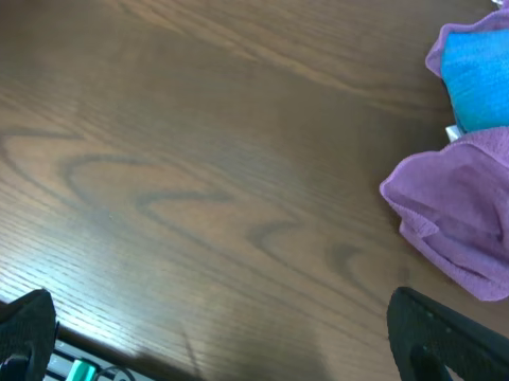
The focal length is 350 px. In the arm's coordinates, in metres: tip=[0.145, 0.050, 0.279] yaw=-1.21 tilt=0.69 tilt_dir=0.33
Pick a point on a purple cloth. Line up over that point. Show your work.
Purple cloth: pixel (470, 194)
Going straight down, the gripper lands at: (210, 288)
Error right in the image ≈ 0.282 m
Error up in the image ≈ 0.101 m
Image right, in the arm's axes = (cos(yaw), sin(yaw)) = (cos(-1.21), sin(-1.21)) = (0.353, -0.936)
Image up, in the arm's axes = (-sin(yaw), cos(yaw)) = (0.936, 0.353)
Move = error right × image right + error up × image up = 0.282 × (0.353, -0.936) + 0.101 × (0.936, 0.353) = (0.194, -0.228) m
Target = tip + move = (0.145, 0.050) + (0.194, -0.228) = (0.339, -0.178) m
Distance to move = √(0.194² + (-0.228)²) = 0.299 m
Lined up already (within 0.02 m)? 0.299 ≥ 0.02, so no
